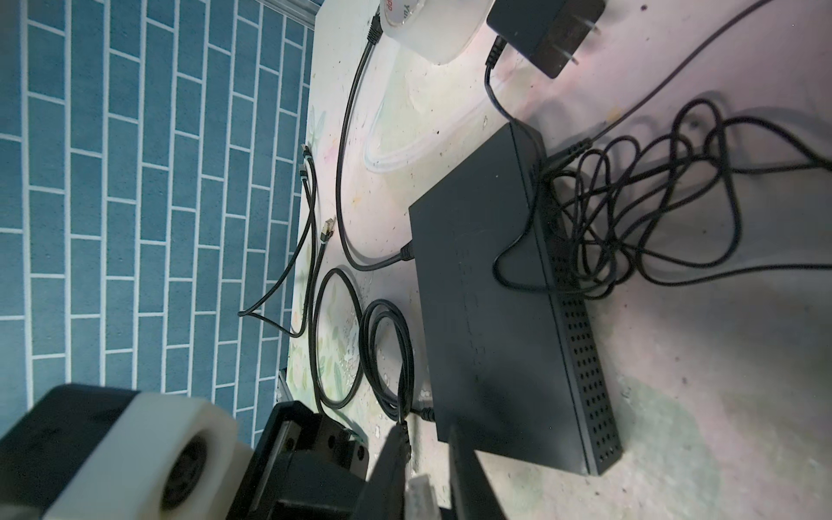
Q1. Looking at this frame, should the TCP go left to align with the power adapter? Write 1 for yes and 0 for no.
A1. 0

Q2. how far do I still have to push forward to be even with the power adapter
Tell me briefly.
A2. Approx. 11.5 cm.

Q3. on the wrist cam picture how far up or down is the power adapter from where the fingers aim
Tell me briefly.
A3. Target offset 12.3 cm up.

